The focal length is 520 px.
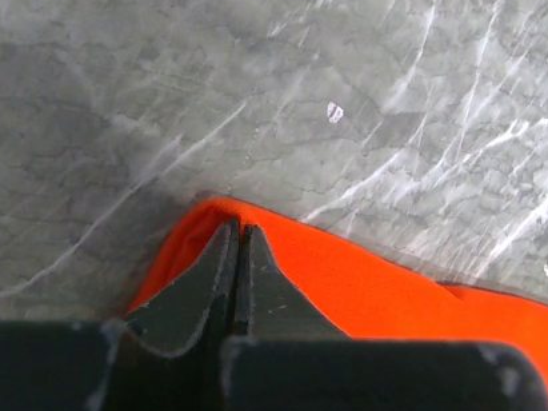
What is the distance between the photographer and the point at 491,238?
0.242 metres

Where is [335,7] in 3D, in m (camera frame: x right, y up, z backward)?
(0.019, 0.061, -0.158)

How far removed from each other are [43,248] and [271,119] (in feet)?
0.245

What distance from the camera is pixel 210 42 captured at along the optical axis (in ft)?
0.463

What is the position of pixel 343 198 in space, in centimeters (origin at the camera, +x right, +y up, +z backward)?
(2.4, 0.3, -18.6)

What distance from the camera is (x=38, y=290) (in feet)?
0.460

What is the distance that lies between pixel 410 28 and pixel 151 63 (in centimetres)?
9.2

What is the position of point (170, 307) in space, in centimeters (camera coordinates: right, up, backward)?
(-1.7, -1.7, -8.7)

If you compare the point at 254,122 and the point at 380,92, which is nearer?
the point at 254,122

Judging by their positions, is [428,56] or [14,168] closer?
[14,168]

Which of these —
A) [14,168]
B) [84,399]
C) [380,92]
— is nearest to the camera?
[84,399]

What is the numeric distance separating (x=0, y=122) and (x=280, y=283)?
7.8 cm

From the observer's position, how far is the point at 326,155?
0.175 meters

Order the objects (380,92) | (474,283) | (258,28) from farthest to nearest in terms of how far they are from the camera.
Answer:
(474,283) > (380,92) > (258,28)

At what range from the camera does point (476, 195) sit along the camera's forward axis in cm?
22.6

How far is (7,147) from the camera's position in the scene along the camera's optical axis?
0.406ft

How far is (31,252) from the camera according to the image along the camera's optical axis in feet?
0.446

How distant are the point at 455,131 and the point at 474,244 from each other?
59mm

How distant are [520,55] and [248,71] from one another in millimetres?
126

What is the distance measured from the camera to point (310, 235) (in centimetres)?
18.1

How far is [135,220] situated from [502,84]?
0.156 metres

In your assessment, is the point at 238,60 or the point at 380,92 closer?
the point at 238,60

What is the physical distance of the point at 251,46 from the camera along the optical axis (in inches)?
5.83
